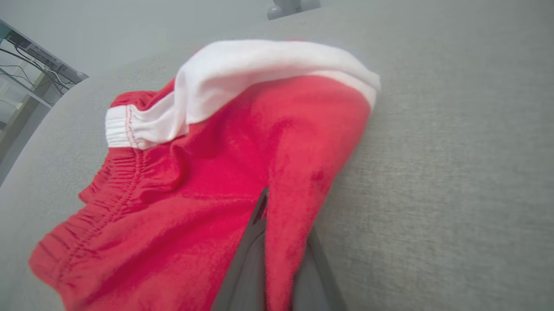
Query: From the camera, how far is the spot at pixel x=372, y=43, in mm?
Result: 146 mm.
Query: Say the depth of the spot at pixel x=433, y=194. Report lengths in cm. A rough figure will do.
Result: 8 cm.
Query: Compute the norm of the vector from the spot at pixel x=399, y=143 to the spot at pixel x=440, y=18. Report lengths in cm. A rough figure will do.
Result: 10 cm.
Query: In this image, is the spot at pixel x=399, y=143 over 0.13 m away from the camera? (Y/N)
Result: N.
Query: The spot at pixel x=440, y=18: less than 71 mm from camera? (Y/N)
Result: N.
